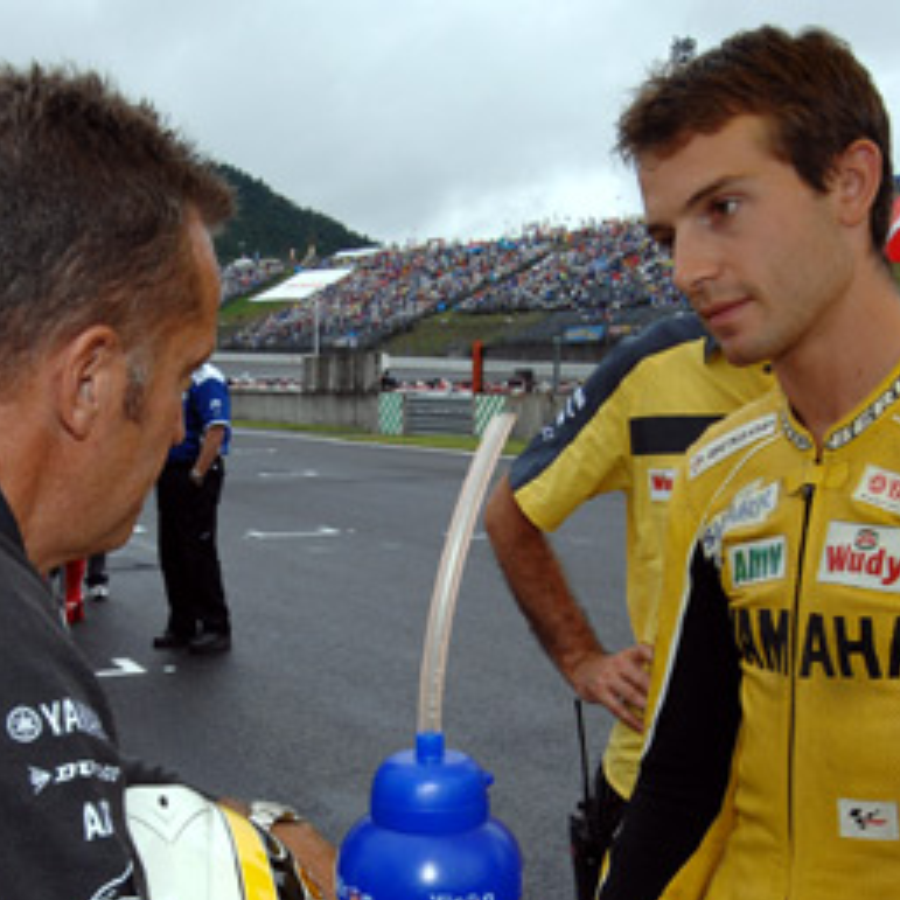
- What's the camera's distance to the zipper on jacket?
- Roughly 1.50 m.
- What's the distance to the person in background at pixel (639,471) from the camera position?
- About 1.85 m from the camera.
